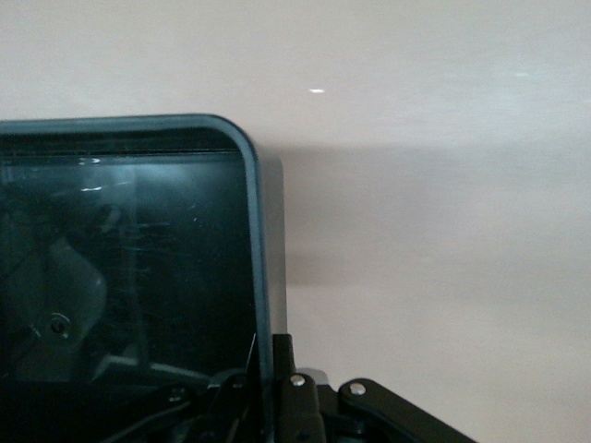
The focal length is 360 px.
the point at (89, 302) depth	0.208 metres
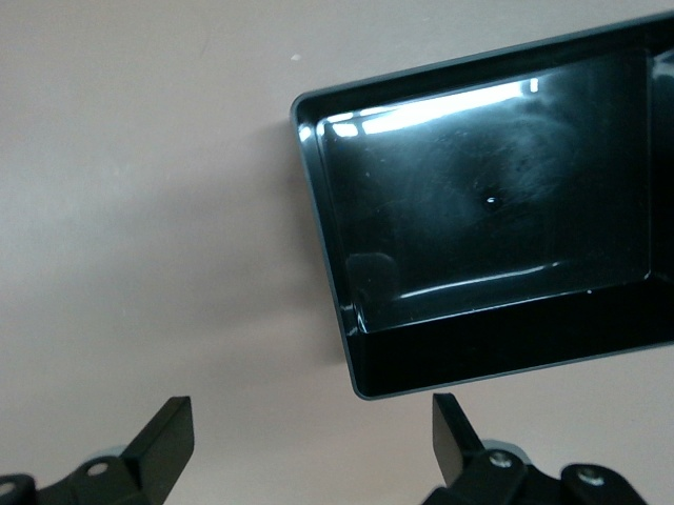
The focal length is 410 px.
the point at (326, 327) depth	0.426 metres
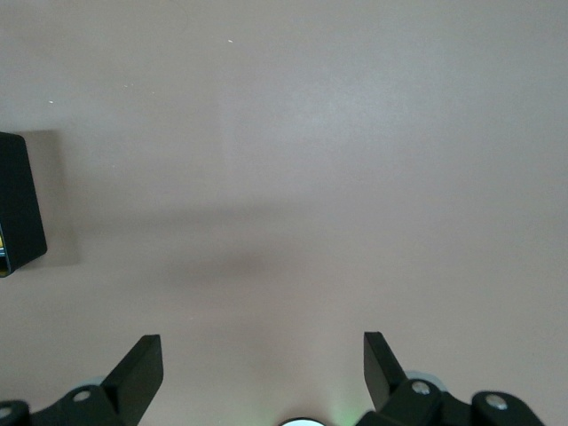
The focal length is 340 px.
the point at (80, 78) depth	0.595 metres
